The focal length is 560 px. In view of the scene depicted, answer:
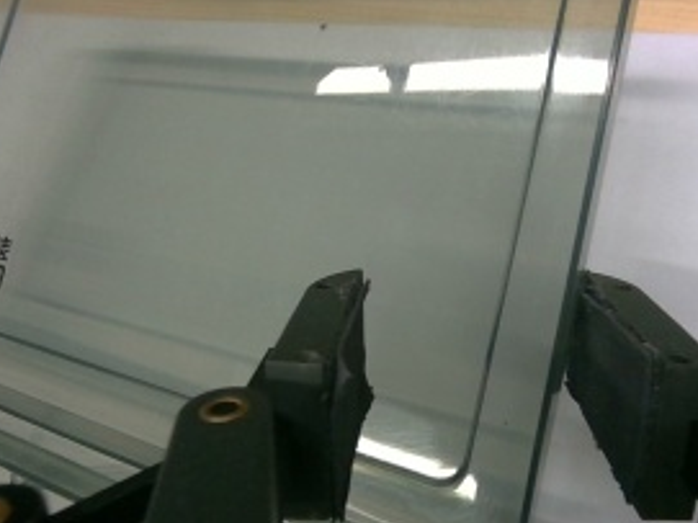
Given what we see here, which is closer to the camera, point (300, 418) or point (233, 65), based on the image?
point (300, 418)

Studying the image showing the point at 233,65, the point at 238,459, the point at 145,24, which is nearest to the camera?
the point at 238,459

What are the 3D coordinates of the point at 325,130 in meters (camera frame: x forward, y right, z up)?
(0.169, -0.006, 0.039)

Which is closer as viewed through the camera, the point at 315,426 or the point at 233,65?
the point at 315,426

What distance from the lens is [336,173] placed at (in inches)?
6.40

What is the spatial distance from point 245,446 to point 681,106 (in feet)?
0.416

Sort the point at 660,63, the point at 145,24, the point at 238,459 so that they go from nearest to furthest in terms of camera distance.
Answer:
the point at 238,459
the point at 660,63
the point at 145,24

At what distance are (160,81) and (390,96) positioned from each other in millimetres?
89

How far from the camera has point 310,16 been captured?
0.185 m

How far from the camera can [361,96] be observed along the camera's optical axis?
0.167 metres

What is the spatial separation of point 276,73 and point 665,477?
0.160m

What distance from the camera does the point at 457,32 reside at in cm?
16.0

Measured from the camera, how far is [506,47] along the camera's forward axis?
15.2 centimetres

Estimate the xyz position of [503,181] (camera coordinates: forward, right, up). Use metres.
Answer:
(0.131, 0.037, 0.019)

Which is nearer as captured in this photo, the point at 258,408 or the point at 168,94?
the point at 258,408

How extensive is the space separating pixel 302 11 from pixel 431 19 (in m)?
0.046

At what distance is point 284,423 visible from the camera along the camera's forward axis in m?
0.073

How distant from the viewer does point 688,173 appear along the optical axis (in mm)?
123

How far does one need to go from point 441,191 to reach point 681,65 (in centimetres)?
6.7

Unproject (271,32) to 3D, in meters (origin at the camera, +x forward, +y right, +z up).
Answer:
(0.190, -0.025, 0.075)

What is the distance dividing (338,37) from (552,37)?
0.066 meters

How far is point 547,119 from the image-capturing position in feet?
0.440

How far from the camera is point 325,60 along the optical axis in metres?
0.177
